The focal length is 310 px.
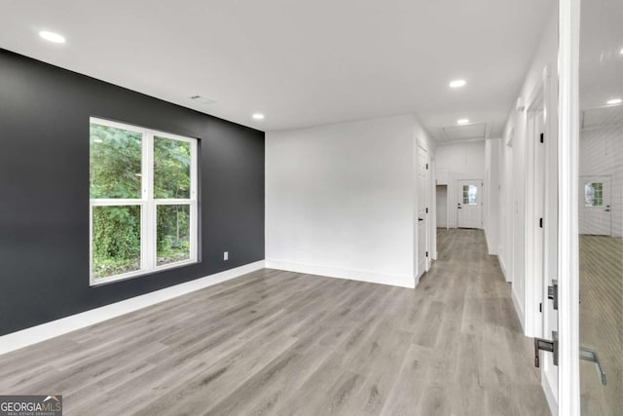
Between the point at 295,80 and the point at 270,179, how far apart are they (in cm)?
268

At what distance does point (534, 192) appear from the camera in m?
2.65

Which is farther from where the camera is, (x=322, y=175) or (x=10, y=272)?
(x=322, y=175)

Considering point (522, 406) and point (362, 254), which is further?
point (362, 254)

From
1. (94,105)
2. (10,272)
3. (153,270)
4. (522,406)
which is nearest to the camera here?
(522,406)

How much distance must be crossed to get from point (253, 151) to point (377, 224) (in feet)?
8.09

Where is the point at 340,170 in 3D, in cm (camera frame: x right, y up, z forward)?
(46, 61, 493)

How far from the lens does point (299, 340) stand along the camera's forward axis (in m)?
2.80

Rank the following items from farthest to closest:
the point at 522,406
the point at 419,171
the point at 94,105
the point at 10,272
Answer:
the point at 419,171, the point at 94,105, the point at 10,272, the point at 522,406

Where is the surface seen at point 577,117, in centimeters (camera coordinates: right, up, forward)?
(53, 18, 61)

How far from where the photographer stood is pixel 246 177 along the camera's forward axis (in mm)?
5211

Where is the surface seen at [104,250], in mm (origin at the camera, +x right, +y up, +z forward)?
(-2252, -466, 3336)

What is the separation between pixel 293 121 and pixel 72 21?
3020mm

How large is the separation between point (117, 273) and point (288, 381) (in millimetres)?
2477

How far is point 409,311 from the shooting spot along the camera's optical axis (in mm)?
3486

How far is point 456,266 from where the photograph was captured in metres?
5.68

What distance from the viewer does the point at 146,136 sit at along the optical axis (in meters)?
3.75

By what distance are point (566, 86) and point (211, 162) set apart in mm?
4388

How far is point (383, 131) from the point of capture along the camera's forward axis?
4.55 m

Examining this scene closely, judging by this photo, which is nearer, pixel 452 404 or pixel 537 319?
pixel 452 404

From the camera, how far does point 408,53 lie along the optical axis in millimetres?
2525

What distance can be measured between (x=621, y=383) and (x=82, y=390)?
2.76 m

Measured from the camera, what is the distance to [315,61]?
270 centimetres
